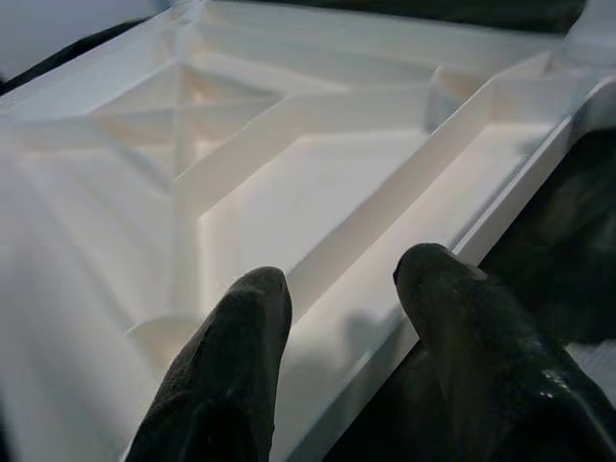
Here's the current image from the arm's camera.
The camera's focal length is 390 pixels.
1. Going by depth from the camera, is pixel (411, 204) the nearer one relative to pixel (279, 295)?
No
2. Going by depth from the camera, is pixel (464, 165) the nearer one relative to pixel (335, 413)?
No
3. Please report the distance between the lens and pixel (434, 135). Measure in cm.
Roughly 17.7 cm
